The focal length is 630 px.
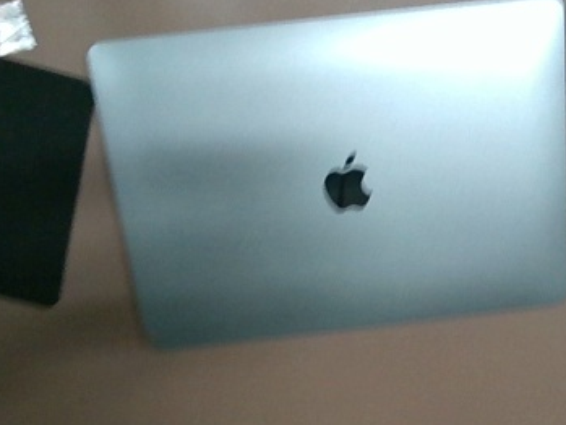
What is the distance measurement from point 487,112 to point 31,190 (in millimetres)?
307

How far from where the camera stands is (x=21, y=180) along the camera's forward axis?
435mm

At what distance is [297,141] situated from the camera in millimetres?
415

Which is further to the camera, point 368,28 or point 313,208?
point 313,208

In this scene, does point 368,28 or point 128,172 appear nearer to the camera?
point 368,28

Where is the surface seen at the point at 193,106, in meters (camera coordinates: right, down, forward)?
(-0.056, -0.068, 0.413)

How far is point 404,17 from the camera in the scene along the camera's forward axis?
15.58 inches

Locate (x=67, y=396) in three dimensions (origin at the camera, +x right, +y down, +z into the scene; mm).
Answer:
(-156, 135, 472)

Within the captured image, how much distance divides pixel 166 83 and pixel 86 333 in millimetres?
186

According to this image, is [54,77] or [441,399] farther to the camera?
[441,399]

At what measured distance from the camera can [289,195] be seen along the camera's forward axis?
1.389 ft

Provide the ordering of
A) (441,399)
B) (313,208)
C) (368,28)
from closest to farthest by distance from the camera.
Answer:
(368,28), (313,208), (441,399)

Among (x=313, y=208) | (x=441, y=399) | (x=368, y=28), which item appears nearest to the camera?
(x=368, y=28)

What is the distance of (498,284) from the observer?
0.43 metres

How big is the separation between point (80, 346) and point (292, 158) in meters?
0.20

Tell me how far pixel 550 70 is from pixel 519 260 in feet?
0.43

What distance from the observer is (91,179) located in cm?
43.4

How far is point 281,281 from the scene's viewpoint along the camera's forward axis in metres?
0.44

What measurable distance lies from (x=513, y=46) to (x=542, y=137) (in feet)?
0.21

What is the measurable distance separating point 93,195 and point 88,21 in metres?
0.11

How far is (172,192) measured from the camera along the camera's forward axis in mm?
426

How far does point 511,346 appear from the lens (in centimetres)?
44.8

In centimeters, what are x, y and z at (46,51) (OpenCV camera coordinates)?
(-14.9, -10.2, 41.7)
